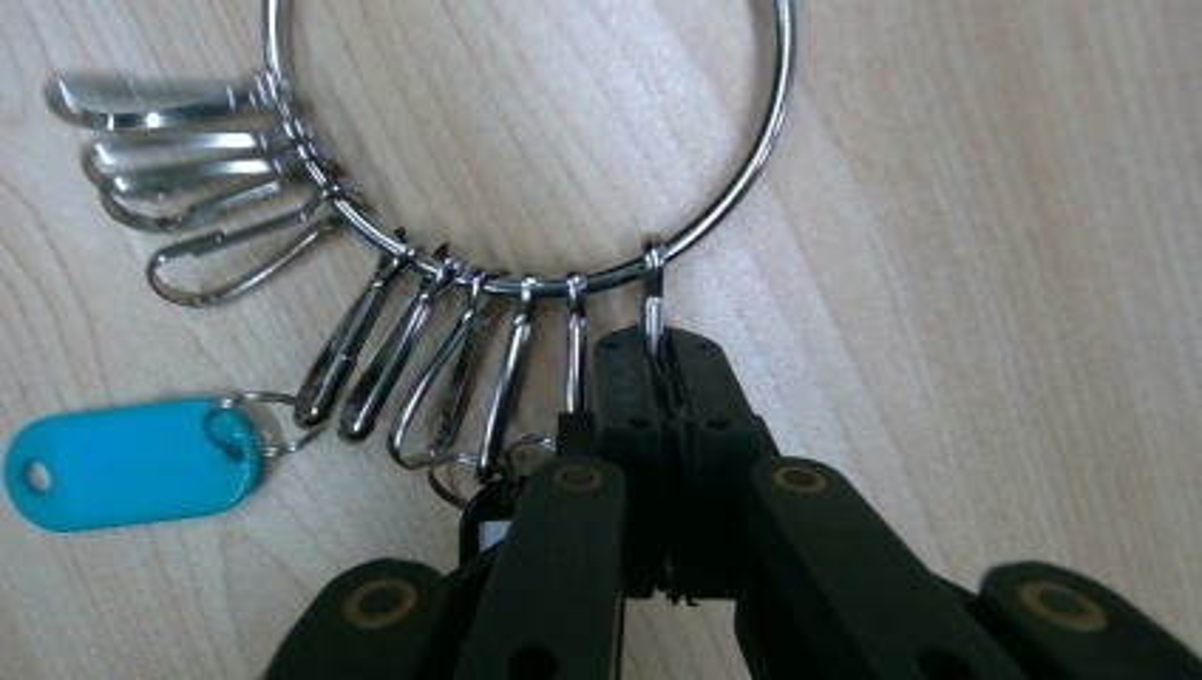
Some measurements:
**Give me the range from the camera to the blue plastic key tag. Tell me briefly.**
About 110 mm.

